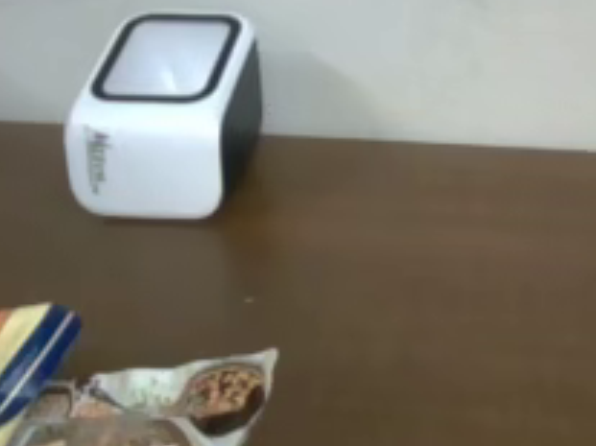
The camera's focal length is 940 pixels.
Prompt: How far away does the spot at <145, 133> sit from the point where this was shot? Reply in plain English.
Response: The camera is separated from the spot at <145, 133> by 543 mm.

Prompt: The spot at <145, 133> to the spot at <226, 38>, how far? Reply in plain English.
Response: The straight-line distance between the spot at <145, 133> and the spot at <226, 38> is 87 mm.

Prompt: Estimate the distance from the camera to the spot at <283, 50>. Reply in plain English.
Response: The photo places the spot at <283, 50> at a depth of 646 mm.

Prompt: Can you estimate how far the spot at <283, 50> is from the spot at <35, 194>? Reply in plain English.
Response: The vector from the spot at <35, 194> to the spot at <283, 50> has a length of 181 mm.

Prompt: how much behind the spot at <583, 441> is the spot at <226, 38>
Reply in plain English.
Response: Along the optical axis, the spot at <226, 38> is offset behind the spot at <583, 441> by 233 mm.

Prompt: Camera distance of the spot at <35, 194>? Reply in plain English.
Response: From the lens, the spot at <35, 194> is about 617 mm away.

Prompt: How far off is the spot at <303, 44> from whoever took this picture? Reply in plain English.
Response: The depth of the spot at <303, 44> is 641 mm.

